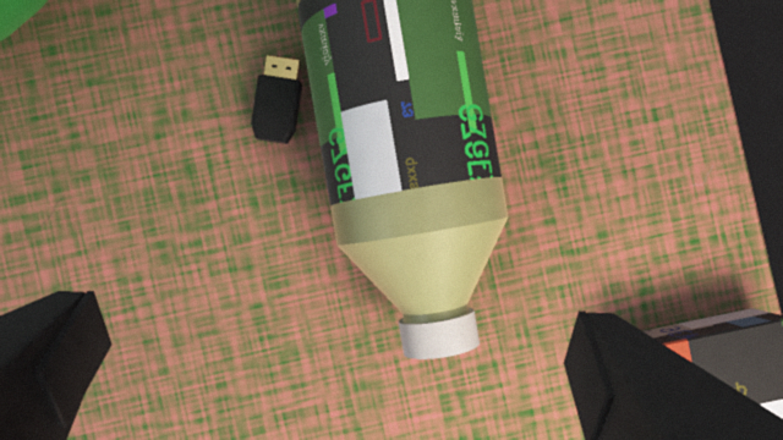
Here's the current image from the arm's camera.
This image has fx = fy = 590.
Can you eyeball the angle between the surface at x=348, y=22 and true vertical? about 62 deg
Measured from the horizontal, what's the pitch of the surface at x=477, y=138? about 44 deg
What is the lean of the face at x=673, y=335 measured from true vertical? about 1 deg
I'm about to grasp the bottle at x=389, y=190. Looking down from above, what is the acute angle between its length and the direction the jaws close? about 78 deg
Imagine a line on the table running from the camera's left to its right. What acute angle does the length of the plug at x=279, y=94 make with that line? about 82 deg
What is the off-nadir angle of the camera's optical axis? about 2 deg
